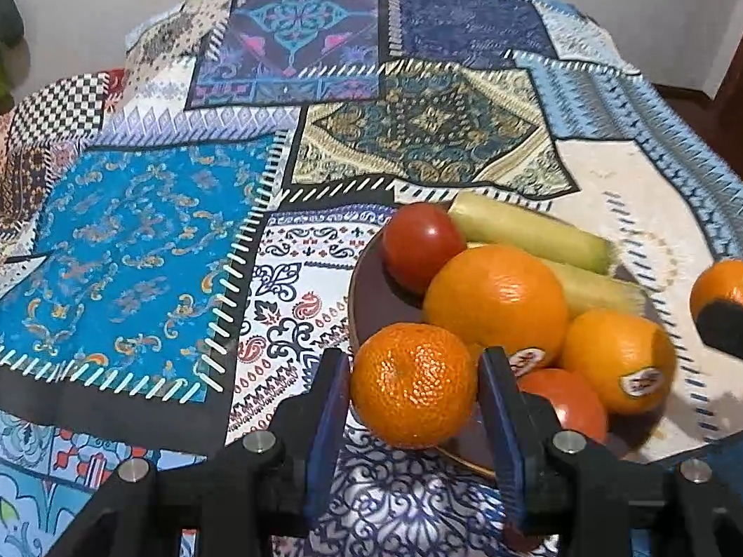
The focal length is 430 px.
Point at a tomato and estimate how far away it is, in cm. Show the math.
Location: (421, 236)
Opposite edges: (390, 276), (445, 212)
Size in the image = √((445 - 390)² + (276 - 212)²) = 84 px
True size ≈ 4.5 cm
Distance from the camera = focal length × true size / size in the image = 430 × 4.5 / 84 = 23.0 cm
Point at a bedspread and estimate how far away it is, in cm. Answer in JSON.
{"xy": [134, 246], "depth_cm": 24.6}
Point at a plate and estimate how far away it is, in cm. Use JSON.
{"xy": [370, 290], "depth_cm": 22.4}
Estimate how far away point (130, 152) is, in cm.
34.2
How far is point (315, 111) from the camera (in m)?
0.384
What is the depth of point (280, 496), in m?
0.066
